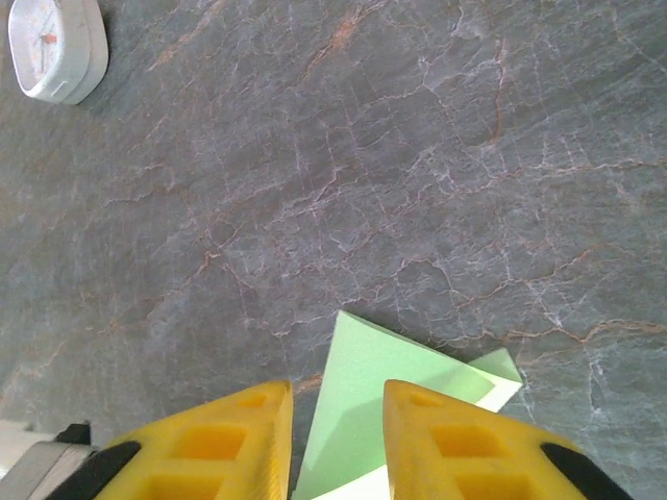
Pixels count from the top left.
gripper to the paper at 369,354: go left or go right? Answer: Right
Along the approach axis, how far is the paper at 369,354 ahead of the jaws? Answer: 7.7 centimeters
